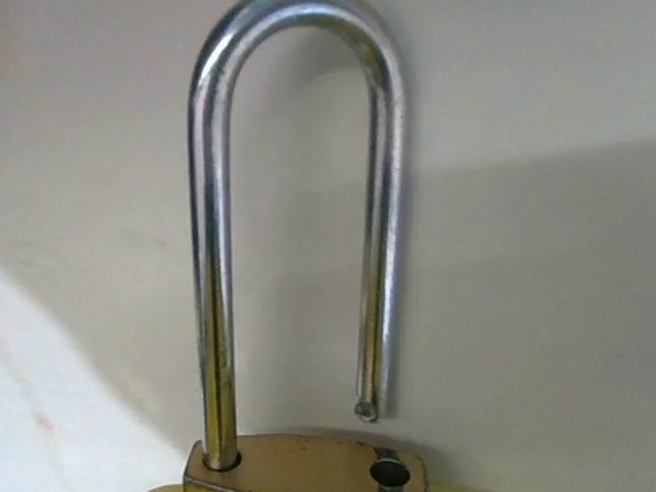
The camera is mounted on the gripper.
### How far from the camera would you say the spot at (145, 163) is?
(1) 0.05 m (2) 0.08 m (3) 0.03 m (4) 0.02 m
2

### Is distance camera to the spot at (146, 314) smaller than 0.2 m?
(1) Yes (2) No
1

### Give me the range from the camera to the spot at (275, 418).
(1) 0.44 m (2) 0.96 m (3) 0.09 m (4) 0.20 m
3

